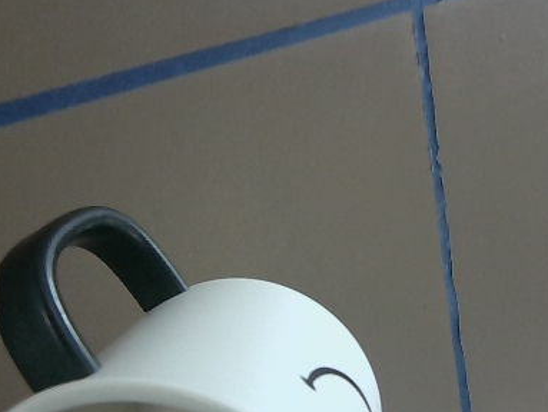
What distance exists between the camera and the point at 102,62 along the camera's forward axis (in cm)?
31.3

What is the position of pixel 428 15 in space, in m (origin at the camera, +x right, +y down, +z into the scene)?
(0.098, -0.121, 0.415)

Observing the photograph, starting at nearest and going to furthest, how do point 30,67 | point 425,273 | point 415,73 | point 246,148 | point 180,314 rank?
point 180,314, point 30,67, point 246,148, point 415,73, point 425,273

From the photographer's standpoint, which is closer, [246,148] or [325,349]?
[325,349]

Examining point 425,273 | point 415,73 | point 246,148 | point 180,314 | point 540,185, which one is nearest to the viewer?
point 180,314

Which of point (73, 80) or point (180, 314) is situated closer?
point (180, 314)

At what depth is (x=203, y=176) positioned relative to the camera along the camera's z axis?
1.153 feet

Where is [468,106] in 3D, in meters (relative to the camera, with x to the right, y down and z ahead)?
(0.134, -0.068, 0.449)

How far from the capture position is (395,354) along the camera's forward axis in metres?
0.452

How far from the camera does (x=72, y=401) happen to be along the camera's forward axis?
0.129 m

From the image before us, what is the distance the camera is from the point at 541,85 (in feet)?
1.600

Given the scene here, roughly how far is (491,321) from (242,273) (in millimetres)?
231

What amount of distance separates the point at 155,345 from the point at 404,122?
311mm

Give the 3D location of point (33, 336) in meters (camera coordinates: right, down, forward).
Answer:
(-0.046, 0.025, 0.131)

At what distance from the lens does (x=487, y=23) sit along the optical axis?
0.444 m

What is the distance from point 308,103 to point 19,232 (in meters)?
0.167

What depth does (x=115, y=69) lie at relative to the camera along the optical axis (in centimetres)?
31.6

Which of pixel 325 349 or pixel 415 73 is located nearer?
pixel 325 349

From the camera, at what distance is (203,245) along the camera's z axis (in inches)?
14.12

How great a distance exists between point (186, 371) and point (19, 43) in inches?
8.33

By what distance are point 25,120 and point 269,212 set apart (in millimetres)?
139

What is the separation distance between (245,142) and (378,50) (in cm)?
10.6

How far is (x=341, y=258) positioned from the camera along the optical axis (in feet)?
1.349
